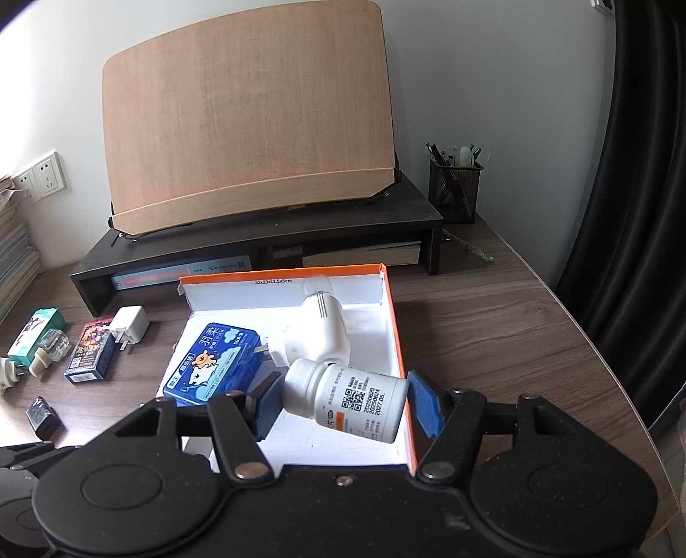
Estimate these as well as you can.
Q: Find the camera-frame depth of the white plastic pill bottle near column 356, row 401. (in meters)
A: 0.121 m, roughly.
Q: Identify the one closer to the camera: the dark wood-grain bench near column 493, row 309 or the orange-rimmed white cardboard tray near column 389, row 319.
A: Should be the orange-rimmed white cardboard tray.
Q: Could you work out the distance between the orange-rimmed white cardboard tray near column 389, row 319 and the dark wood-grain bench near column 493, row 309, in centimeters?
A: I'd say 14.4 cm.
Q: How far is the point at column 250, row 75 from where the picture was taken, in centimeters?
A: Estimated at 30.6 cm.
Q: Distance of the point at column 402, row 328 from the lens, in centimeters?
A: About 32.2 cm from the camera.
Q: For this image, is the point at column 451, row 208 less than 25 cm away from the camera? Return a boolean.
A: false
